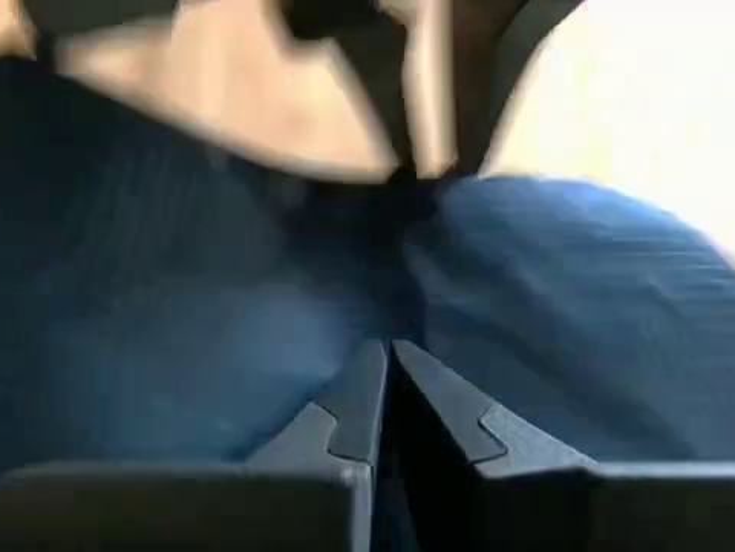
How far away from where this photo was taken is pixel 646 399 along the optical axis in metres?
0.122

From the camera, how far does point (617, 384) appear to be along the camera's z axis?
0.122 m

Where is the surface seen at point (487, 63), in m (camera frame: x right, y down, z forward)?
(0.033, -0.058, 0.136)

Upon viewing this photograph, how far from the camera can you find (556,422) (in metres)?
0.117

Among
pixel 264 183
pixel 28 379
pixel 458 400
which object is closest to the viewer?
pixel 458 400

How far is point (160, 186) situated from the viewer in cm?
14.7

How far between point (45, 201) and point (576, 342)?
0.151 metres

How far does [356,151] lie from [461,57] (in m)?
0.096

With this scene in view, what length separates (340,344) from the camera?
0.122m

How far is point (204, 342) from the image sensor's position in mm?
120

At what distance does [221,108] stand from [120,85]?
43mm

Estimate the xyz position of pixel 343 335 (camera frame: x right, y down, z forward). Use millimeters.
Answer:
(-6, 15, 123)

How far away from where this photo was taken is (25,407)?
0.358 ft

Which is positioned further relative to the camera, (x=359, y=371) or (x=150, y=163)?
(x=150, y=163)

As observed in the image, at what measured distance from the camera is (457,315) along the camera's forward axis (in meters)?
0.126

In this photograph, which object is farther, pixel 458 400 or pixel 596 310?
pixel 596 310

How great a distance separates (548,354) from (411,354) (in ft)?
0.151

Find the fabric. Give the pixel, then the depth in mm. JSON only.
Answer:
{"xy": [160, 307], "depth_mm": 126}
